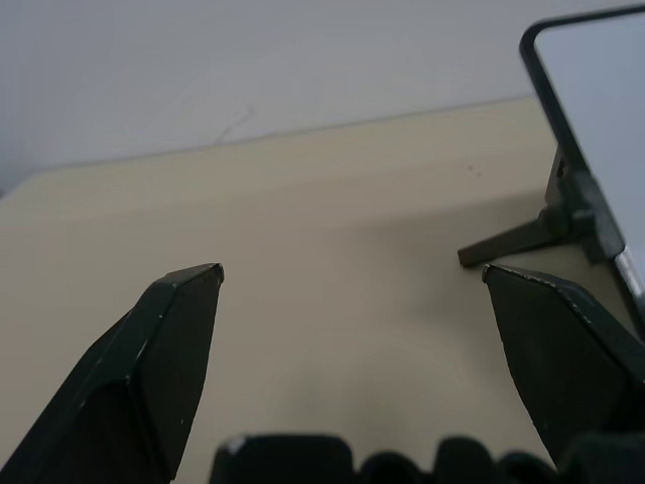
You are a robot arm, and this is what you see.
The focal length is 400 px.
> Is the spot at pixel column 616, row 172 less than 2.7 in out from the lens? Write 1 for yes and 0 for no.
0
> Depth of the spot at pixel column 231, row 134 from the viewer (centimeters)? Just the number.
49.8
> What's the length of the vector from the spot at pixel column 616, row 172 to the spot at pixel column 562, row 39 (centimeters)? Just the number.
6.1
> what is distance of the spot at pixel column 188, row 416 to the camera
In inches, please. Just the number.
3.0
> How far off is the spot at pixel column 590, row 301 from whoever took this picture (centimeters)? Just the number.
7.2
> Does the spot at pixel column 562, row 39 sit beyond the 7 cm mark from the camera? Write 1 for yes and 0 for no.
1
